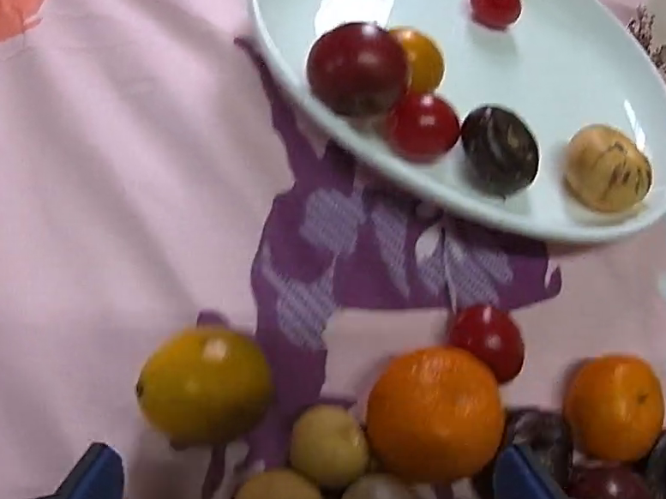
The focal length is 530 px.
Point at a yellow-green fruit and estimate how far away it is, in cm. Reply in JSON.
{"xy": [204, 388], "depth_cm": 15.2}
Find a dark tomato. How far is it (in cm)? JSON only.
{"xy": [485, 330], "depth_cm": 18.3}
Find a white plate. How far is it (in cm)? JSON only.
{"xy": [566, 67], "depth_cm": 28.1}
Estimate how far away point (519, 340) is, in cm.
18.6
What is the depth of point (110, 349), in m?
0.181
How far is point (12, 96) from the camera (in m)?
0.211
